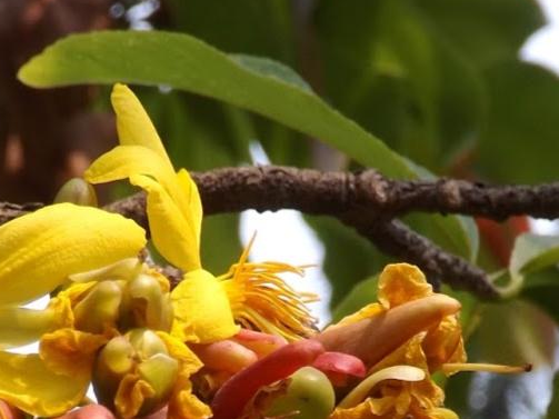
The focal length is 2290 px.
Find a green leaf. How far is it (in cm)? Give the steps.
Pixel: (226, 87)
Opposite edges: (66, 37), (469, 247)
Apparent span = sqrt((469 - 66)**2 + (247 - 37)**2) = 454 px
Real span ~ 5.6 cm
Distance = focal length * real span / apparent span = 2290 * 5.6 / 454 = 28.2 cm
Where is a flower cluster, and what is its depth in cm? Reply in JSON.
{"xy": [106, 380], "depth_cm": 22.0}
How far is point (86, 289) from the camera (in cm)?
22.5
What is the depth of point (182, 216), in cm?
23.4
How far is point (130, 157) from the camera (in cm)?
23.1
